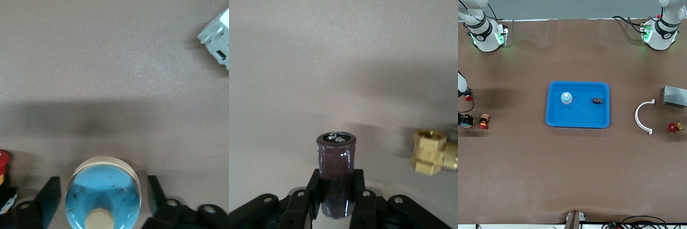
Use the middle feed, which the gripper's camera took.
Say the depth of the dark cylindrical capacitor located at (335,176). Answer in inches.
5.2 inches
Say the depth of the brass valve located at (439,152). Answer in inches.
6.0 inches
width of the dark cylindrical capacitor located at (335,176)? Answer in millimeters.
25 millimeters
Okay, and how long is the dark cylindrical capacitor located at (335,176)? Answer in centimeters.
6.6 centimeters
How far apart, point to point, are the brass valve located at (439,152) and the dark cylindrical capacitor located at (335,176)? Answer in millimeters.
89 millimeters
